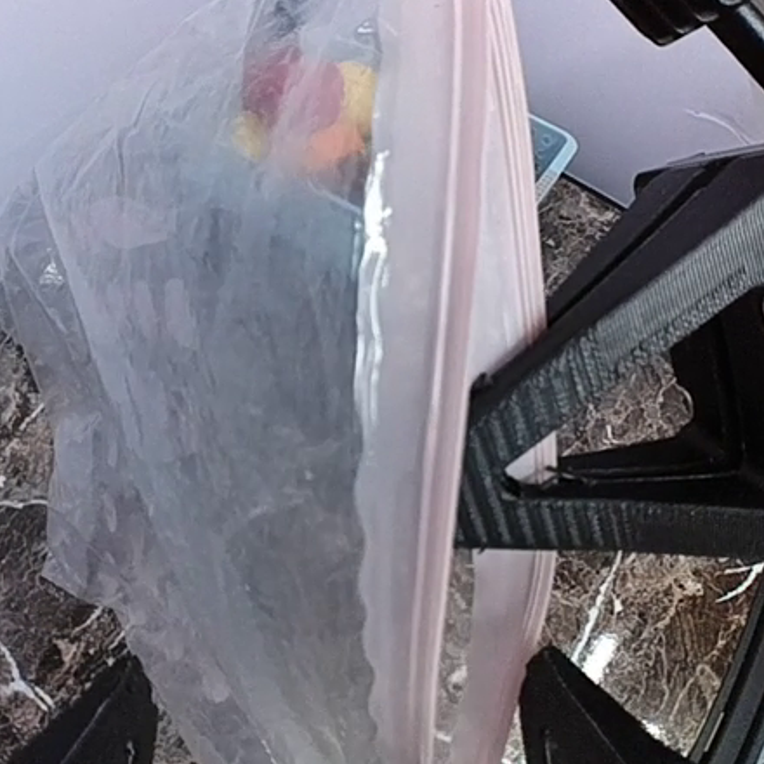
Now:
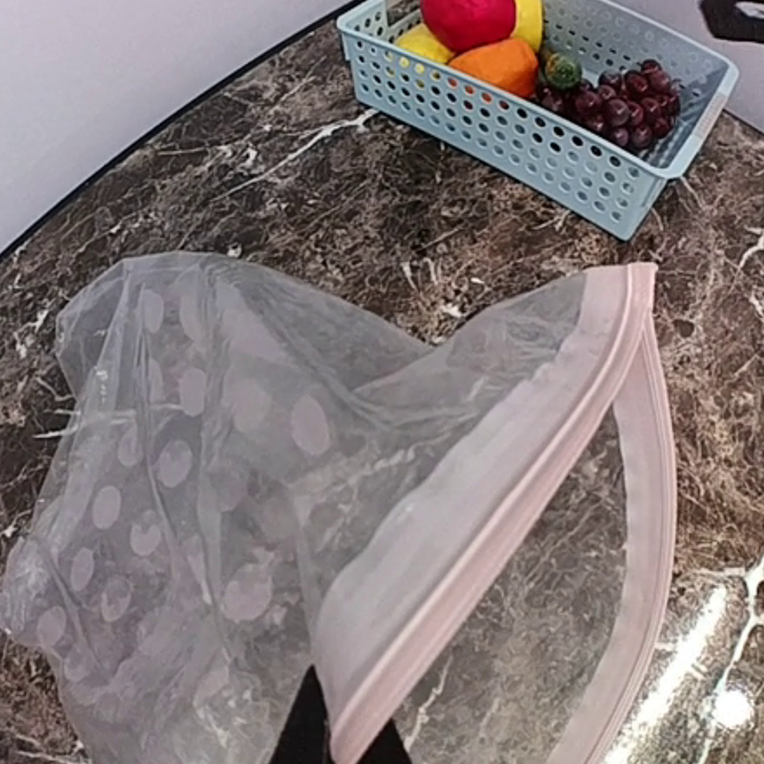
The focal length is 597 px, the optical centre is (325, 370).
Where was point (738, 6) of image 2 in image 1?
moved
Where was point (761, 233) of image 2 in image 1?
hidden
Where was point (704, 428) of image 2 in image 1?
hidden
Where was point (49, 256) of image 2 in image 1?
out of view
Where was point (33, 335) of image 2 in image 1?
out of view
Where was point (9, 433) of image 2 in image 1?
out of view
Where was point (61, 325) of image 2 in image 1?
out of view
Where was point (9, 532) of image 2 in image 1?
out of view
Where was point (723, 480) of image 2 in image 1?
hidden
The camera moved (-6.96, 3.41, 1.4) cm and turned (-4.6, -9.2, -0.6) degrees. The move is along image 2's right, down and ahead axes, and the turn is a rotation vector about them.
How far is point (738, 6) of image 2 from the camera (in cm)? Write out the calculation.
In image 1: it moved, so can't triangulate
Estimated depth ≈ 15.8 cm
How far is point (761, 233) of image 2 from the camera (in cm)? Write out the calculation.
In image 1: hidden, so can't triangulate
Estimated depth ≈ 39.7 cm
